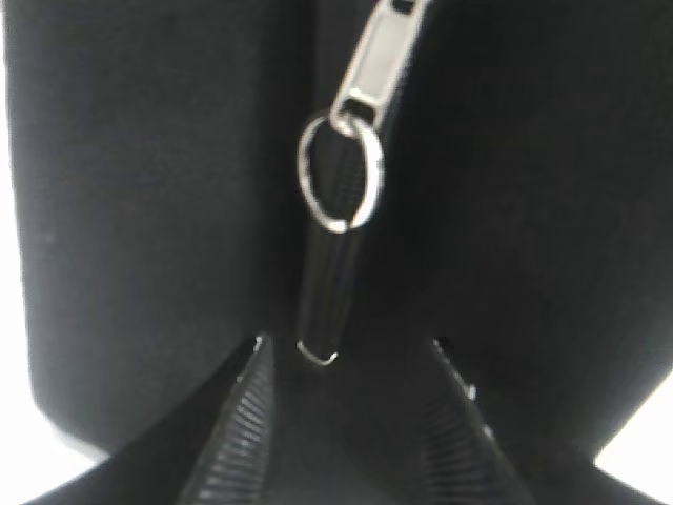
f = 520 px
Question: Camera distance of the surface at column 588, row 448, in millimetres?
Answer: The depth is 111 mm.

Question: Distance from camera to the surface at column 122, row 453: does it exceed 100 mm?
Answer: no

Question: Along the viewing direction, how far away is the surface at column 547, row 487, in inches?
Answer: Estimated at 2.5 in.

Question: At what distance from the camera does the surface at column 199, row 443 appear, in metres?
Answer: 0.075 m from the camera.

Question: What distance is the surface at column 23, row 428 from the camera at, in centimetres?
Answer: 15.7 cm or so.

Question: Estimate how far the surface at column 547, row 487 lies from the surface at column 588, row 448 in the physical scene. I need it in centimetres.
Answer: Roughly 5.6 cm in a straight line.

